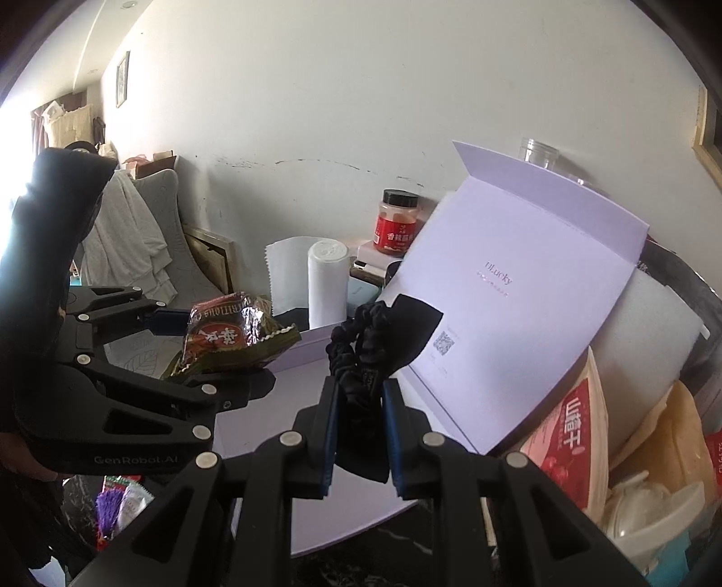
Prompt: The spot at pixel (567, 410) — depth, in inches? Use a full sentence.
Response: The spot at pixel (567, 410) lies at roughly 6.2 inches from the camera.

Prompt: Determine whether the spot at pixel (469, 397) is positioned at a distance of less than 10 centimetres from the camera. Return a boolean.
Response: False

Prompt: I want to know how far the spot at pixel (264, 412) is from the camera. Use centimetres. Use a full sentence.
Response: The camera is separated from the spot at pixel (264, 412) by 29.5 centimetres.

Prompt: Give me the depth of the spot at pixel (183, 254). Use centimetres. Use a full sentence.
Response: Seen from the camera, the spot at pixel (183, 254) lies at a depth of 79.6 centimetres.

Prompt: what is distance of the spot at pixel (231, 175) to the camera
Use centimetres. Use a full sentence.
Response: Along the camera's viewing axis, the spot at pixel (231, 175) is 68.0 centimetres out.

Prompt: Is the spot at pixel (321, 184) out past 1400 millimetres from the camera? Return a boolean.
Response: False

